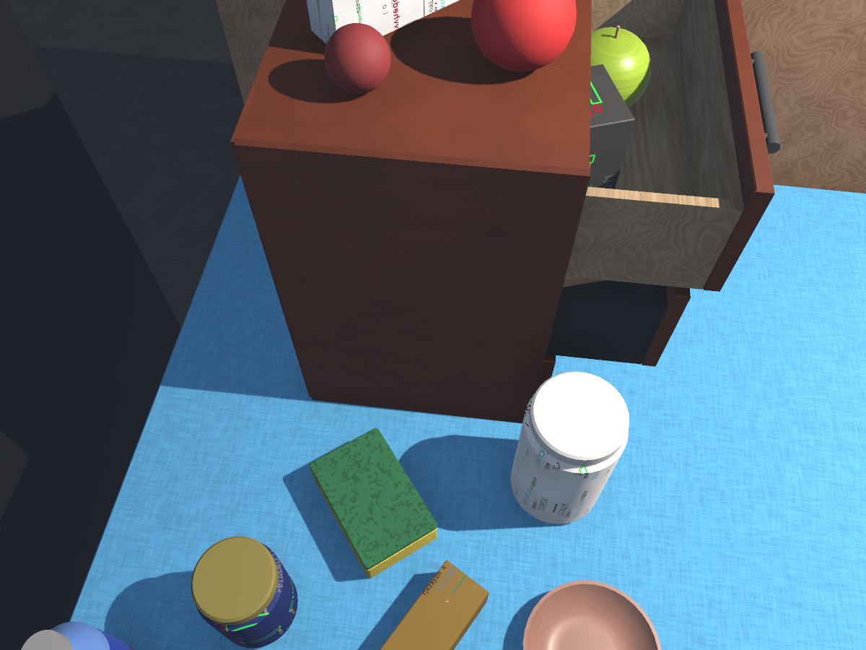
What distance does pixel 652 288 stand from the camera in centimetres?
58.8

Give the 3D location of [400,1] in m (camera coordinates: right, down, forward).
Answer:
(-0.022, -0.225, 0.507)

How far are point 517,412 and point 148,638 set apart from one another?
38.6cm

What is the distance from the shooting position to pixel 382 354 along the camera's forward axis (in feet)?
2.15

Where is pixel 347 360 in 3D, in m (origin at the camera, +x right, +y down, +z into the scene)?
(-0.079, 0.033, 0.674)

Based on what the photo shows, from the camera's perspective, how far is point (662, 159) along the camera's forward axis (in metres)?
0.61

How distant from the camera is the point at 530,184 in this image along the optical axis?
45.6cm

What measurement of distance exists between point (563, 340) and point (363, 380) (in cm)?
20.1

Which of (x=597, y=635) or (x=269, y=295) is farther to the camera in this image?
(x=269, y=295)

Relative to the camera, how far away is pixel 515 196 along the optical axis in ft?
1.53

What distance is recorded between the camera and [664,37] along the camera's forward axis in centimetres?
69.3

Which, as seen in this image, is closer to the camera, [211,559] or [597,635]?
[211,559]

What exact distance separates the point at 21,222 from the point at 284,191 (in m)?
0.61

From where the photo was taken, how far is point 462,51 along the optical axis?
0.51 metres

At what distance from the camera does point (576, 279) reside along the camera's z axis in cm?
67.2

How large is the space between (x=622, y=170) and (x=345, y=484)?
365 millimetres

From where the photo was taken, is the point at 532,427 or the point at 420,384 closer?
the point at 532,427
